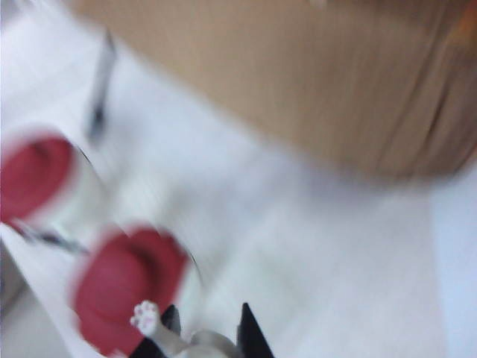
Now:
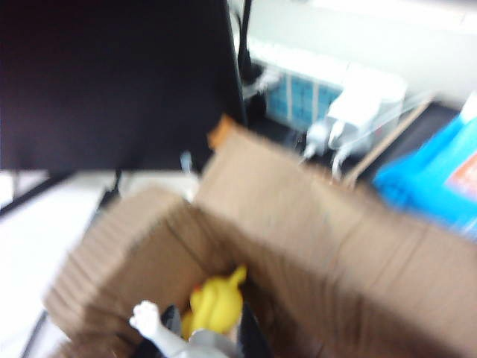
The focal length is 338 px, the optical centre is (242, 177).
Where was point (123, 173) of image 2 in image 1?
out of view
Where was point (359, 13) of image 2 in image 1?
out of view
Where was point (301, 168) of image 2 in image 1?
out of view
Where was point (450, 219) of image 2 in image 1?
out of view
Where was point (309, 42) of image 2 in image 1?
out of view
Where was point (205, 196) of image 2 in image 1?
out of view
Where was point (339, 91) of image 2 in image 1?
out of view
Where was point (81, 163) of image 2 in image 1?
out of view
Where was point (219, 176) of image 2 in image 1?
out of view
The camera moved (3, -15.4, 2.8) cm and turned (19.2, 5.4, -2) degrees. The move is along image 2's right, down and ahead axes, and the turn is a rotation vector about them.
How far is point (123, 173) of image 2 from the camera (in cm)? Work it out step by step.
Match in image 1: out of view, so can't triangulate
Depth by eye ≈ 47.2 cm
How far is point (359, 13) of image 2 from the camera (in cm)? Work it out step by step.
Match in image 1: out of view, so can't triangulate
Depth by eye ≈ 40.0 cm
